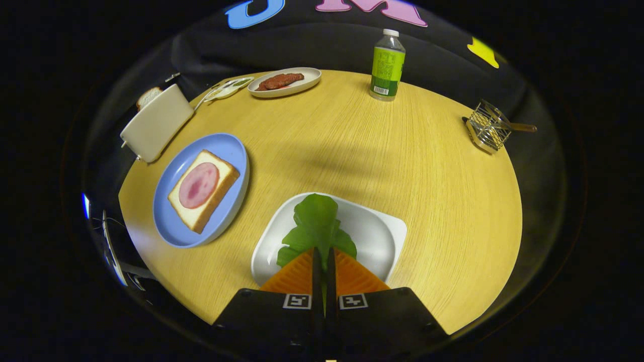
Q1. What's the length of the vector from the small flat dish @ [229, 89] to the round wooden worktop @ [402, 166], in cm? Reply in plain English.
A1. About 57.8cm.

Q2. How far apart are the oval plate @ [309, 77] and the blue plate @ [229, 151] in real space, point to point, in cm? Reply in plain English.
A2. About 34.9cm apart.

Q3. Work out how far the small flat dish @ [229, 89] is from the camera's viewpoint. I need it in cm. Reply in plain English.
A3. The depth is 38.2cm.

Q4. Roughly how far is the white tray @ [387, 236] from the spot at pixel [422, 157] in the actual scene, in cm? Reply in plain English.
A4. About 15.4cm apart.

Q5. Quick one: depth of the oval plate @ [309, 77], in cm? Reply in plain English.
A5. It's about 37.4cm away.

